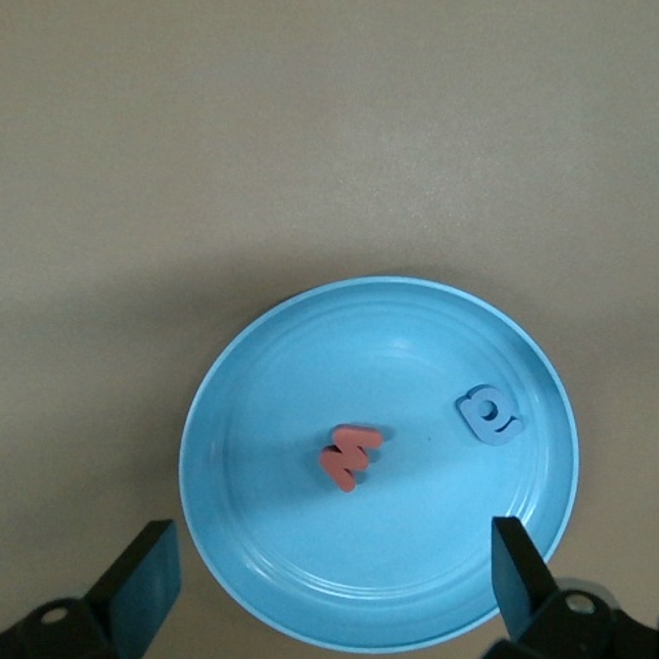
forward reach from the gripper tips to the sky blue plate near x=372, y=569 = 11.5 cm
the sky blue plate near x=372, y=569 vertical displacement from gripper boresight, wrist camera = down by 8.4 cm
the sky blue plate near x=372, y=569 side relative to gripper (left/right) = right
